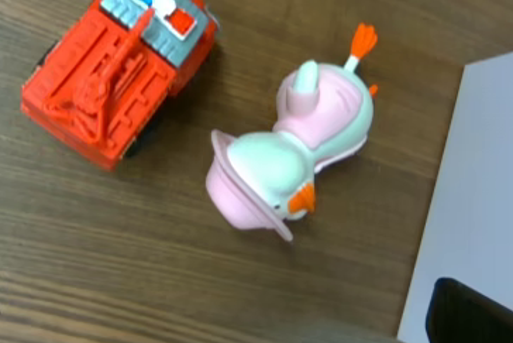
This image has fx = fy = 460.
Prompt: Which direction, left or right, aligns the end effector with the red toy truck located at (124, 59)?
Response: left

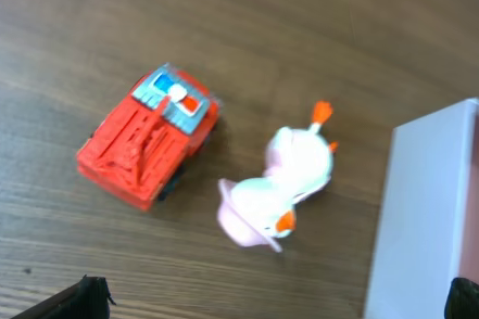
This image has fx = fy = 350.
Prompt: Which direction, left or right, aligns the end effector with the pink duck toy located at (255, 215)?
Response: left

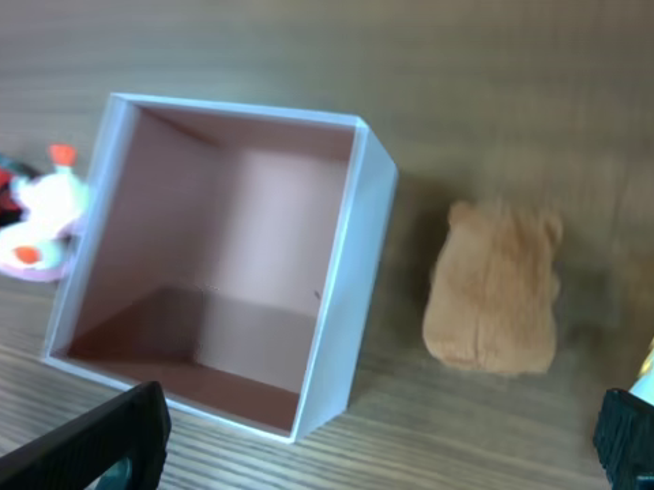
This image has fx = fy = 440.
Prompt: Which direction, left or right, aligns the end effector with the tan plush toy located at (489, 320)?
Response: right

